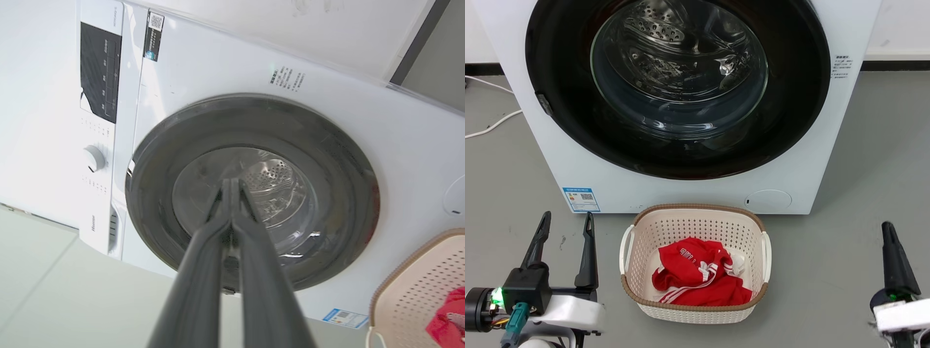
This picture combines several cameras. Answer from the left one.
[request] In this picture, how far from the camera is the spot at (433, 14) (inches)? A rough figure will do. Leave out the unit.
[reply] 31
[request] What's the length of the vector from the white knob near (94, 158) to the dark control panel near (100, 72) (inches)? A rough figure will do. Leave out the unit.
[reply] 7
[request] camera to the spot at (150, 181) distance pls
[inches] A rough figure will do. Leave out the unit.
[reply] 19
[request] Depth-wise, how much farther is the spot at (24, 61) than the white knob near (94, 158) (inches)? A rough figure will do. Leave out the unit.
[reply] 15
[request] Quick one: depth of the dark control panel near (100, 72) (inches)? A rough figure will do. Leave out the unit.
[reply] 16
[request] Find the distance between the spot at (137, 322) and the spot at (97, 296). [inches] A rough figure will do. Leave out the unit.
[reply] 9
